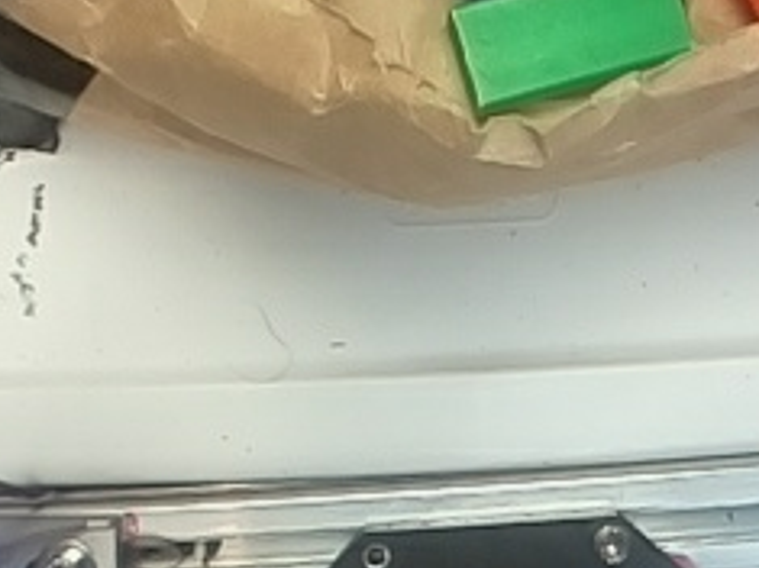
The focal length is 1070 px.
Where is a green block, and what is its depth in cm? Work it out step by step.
Position in the image: (576, 33)
Opposite edges: (462, 63), (684, 5)
Size in pixels = sqrt((684 - 462)^2 + (63 - 5)^2) = 229 px
True size: about 6.2 cm
Depth = focal length * true size / size in pixels = 1070 * 6.2 / 229 = 29.0 cm
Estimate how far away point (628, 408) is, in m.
0.29
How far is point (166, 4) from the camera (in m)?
0.18
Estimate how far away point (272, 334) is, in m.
0.29
